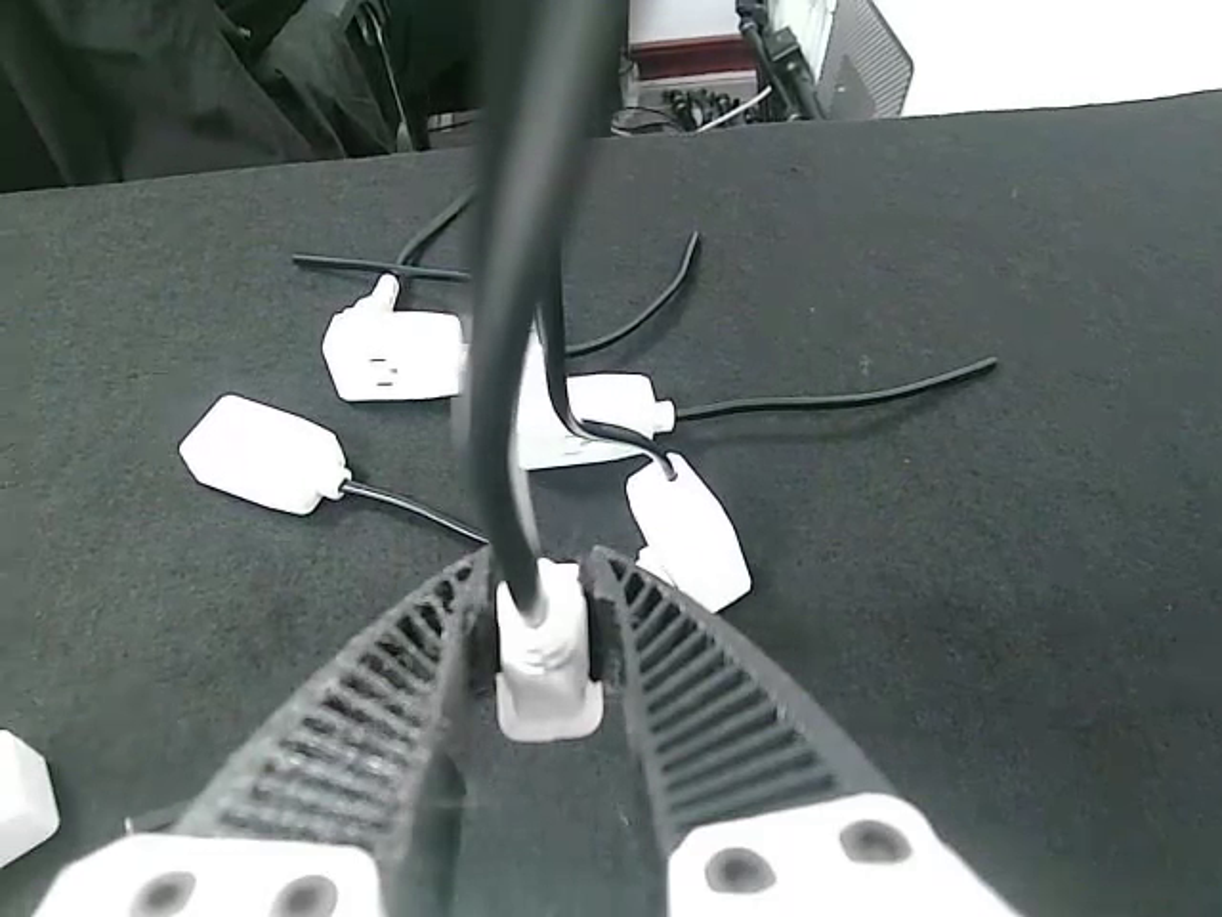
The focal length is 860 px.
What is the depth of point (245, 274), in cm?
34.7
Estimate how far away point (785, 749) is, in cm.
9.3
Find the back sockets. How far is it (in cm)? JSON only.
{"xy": [392, 352], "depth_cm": 30.2}
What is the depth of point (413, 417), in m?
0.307
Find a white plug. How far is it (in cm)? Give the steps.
Pixel: (548, 684)
Opposite edges: (501, 650), (589, 650)
Apparent size = 589 - 501 = 88 px
Actual size ≈ 1.2 cm
Distance = focal length × actual size / apparent size = 860 × 1.2 / 88 = 11.7 cm
